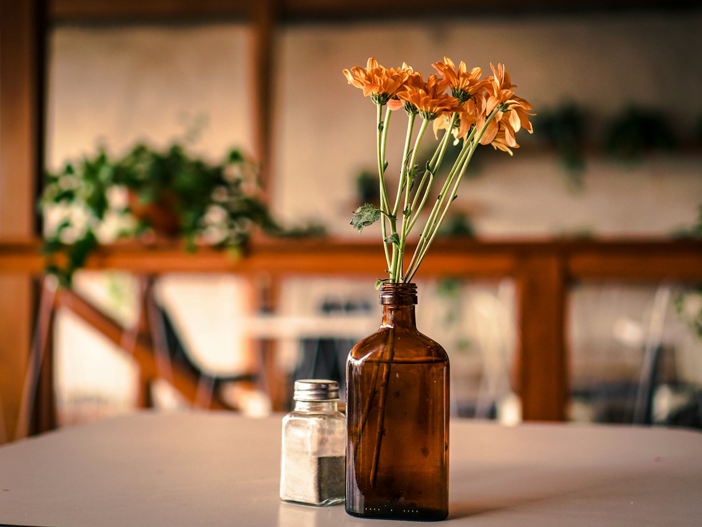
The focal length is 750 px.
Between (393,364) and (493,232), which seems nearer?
(393,364)

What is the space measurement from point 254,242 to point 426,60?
424cm

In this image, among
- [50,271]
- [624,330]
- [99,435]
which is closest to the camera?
[99,435]

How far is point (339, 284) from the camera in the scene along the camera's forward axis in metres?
5.51

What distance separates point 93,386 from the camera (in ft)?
18.9

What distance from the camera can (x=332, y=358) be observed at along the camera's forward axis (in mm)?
4170

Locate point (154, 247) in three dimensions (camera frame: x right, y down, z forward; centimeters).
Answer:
(-55, -4, 211)

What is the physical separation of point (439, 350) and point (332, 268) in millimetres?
1315

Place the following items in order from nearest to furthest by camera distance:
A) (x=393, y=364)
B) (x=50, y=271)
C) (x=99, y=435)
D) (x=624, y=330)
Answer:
1. (x=393, y=364)
2. (x=99, y=435)
3. (x=50, y=271)
4. (x=624, y=330)

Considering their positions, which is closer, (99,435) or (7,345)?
(99,435)

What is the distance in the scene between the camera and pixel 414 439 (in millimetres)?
678

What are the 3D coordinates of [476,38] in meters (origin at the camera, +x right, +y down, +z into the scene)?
(1.00, -1.79, 5.92)

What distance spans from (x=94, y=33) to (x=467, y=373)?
4091mm

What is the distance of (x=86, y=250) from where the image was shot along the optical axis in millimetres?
2099

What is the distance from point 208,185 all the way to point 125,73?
14.3ft

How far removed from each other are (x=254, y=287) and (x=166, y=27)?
2.28 m

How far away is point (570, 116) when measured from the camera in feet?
18.2

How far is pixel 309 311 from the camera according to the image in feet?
19.3

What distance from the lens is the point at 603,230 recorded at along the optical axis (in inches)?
223

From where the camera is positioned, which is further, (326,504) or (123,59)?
(123,59)

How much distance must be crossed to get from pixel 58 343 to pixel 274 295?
1576 millimetres

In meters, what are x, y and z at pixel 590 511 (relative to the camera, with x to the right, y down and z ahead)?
(0.23, 0.24, 0.72)

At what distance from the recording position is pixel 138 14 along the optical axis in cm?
603
